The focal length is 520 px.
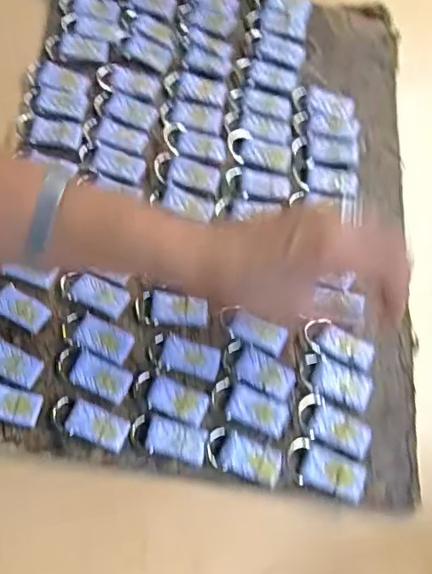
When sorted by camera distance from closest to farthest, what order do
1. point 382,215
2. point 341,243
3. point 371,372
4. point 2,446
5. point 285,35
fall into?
point 341,243, point 2,446, point 371,372, point 382,215, point 285,35

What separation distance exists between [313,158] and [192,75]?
0.394 feet

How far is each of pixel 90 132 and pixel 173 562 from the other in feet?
1.035

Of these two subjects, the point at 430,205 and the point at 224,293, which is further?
the point at 430,205

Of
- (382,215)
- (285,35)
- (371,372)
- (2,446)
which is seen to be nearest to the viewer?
(2,446)

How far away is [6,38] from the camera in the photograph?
1.642ft

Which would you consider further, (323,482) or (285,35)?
(285,35)

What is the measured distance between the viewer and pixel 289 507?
0.307 meters

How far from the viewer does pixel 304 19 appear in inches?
19.64

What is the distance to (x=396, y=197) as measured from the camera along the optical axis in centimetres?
43.6

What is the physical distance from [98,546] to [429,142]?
39.7cm

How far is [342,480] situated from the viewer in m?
0.316

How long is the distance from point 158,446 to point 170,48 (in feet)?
1.082

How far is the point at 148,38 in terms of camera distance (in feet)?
1.536

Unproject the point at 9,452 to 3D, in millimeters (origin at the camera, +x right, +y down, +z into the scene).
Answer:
(-126, 102, 294)

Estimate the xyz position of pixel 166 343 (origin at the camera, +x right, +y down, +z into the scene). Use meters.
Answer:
(-0.034, 0.040, 0.344)

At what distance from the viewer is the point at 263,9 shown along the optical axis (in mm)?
498

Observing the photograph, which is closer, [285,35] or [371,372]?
[371,372]

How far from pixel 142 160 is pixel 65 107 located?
78mm

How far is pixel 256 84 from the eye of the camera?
0.459 meters

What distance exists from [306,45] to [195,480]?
372 mm

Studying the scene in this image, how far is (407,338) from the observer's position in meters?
0.375

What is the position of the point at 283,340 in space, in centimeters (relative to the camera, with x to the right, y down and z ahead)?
(4.3, 3.8, 35.6)
